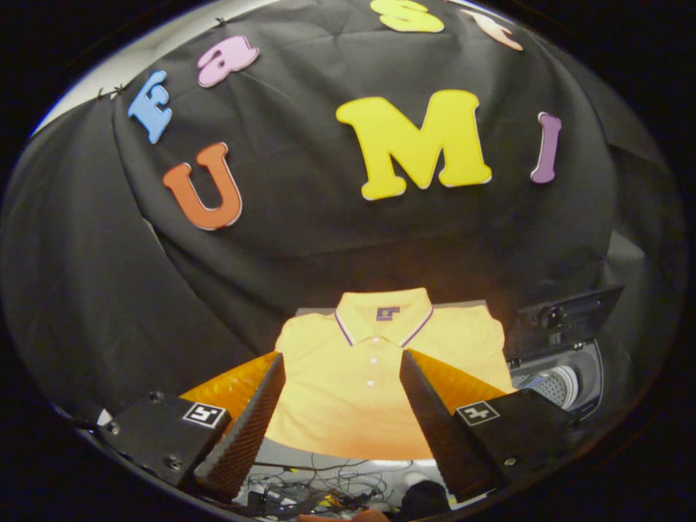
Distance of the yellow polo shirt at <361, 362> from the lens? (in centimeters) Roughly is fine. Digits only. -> 31
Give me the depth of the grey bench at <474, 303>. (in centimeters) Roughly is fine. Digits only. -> 36
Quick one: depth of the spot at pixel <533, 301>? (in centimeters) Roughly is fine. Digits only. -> 75
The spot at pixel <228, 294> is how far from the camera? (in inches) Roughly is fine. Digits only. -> 35
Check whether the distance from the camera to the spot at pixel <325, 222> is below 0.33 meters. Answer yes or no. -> no
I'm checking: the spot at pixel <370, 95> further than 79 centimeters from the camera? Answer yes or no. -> no
